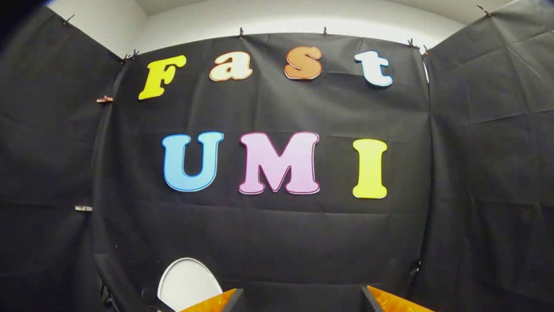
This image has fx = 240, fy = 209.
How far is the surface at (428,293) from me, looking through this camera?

79.7 cm.

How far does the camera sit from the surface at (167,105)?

122.4 cm.

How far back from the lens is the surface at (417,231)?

94.4 cm.

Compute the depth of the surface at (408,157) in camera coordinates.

103.1 cm.

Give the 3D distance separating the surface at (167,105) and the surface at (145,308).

133.0 cm.

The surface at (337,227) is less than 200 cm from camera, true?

Yes.

